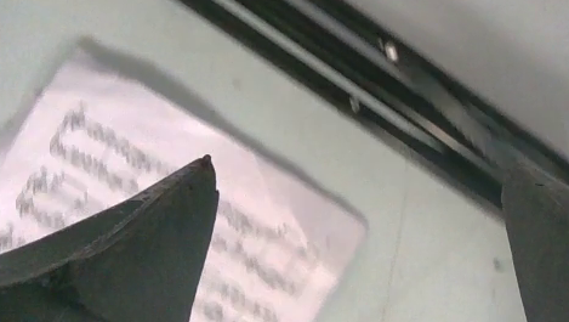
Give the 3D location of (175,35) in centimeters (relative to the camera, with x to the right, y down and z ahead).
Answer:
(-6.7, -7.9, 33.5)

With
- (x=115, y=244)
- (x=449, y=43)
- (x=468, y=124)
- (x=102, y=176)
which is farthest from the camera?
(x=102, y=176)

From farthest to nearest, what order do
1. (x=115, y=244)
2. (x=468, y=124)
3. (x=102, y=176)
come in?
1. (x=102, y=176)
2. (x=468, y=124)
3. (x=115, y=244)

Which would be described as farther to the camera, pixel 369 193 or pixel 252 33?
pixel 369 193

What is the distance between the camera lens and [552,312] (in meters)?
0.108

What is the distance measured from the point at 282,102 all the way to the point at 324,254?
9.9 cm

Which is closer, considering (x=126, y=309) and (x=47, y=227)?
(x=126, y=309)

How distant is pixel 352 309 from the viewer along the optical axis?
337 mm

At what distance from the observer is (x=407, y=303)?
0.333 metres

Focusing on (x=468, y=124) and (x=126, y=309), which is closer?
(x=126, y=309)

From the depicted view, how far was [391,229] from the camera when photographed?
33.1 cm

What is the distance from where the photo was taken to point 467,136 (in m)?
0.276

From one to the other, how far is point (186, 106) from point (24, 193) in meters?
0.111

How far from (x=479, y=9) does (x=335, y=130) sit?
121 millimetres

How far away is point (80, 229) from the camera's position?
0.104m

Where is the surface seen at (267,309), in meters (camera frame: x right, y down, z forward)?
(-0.009, 0.092, 0.342)

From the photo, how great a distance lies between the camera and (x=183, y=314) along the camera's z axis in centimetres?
12.9

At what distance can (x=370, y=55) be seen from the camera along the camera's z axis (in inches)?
11.14

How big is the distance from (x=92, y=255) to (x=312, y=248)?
25.4cm

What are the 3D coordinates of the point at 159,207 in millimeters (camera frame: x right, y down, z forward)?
(-25, 9, 113)

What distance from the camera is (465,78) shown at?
0.317 m

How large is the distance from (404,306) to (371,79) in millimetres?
149

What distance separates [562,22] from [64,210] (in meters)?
0.335
